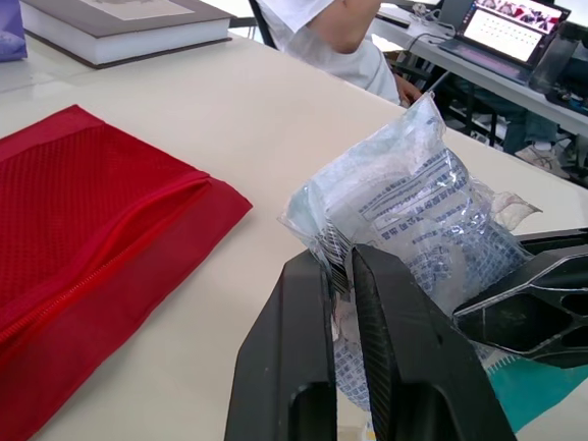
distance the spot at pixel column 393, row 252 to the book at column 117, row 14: 516 millimeters.
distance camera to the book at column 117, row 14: 482 millimeters.
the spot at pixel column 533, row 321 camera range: 89 millimeters.
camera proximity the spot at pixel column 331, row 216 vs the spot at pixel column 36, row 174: The spot at pixel column 331, row 216.
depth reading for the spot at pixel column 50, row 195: 254 millimeters.
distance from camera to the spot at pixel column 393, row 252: 105 millimeters.
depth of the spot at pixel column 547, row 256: 95 millimeters.
